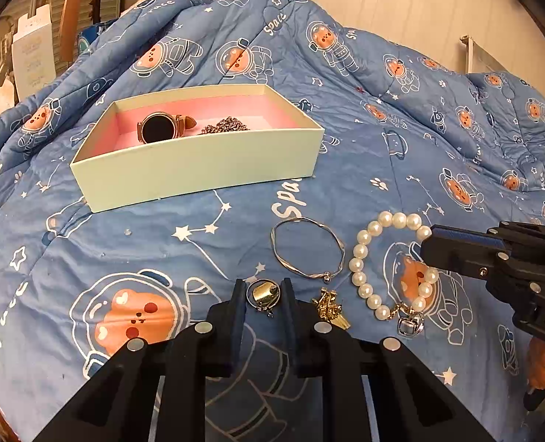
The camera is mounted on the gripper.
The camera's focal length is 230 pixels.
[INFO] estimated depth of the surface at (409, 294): 0.14 m
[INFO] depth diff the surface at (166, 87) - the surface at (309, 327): 0.20 m
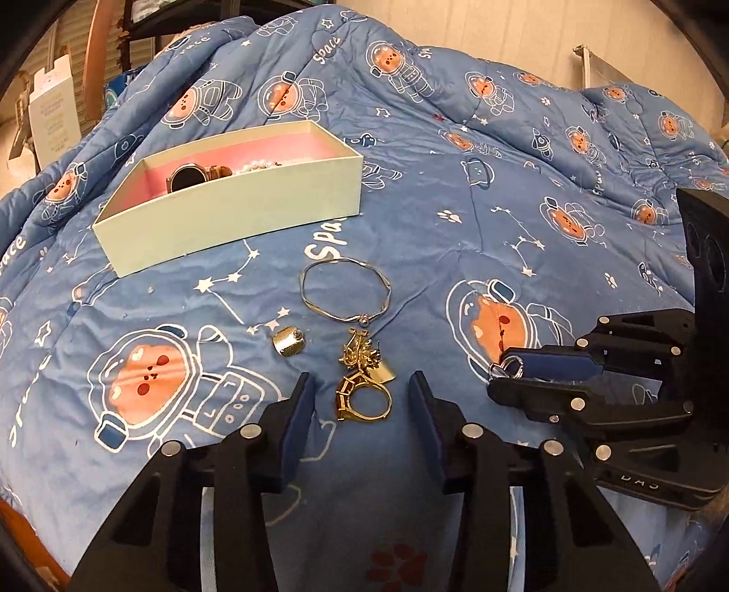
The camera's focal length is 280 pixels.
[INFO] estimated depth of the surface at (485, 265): 0.19 m
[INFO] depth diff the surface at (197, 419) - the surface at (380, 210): -0.12 m
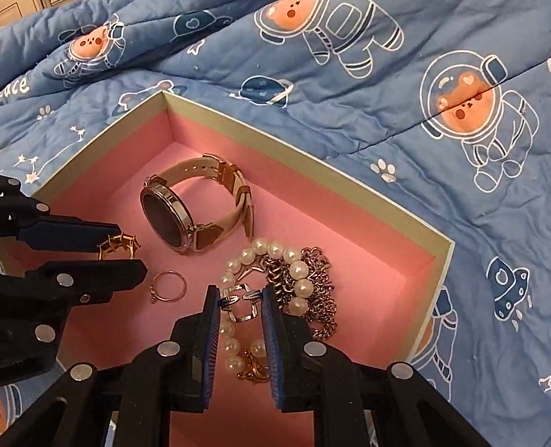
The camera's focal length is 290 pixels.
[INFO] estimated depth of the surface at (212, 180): 0.19 m
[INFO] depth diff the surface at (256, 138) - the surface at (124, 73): -0.08 m
